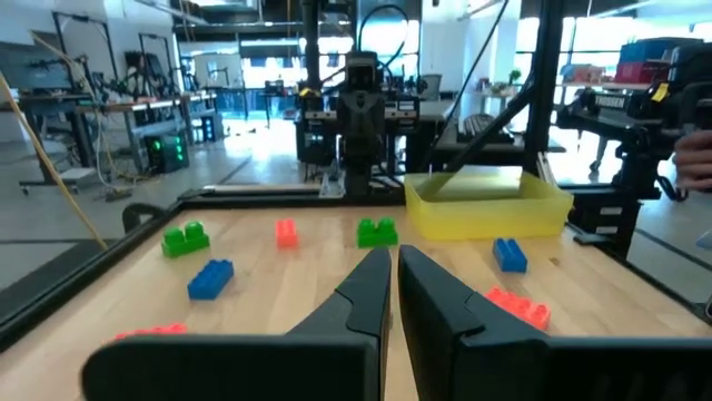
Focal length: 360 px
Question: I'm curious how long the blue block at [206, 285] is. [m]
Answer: Around 0.065 meters long.

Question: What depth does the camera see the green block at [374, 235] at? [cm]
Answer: I'd say 56.3 centimeters.

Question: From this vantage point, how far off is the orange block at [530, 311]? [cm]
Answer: It's roughly 37.2 centimeters from the lens.

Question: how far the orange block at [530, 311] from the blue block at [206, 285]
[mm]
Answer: 365 millimeters

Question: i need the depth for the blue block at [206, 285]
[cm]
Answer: About 43.0 centimeters.

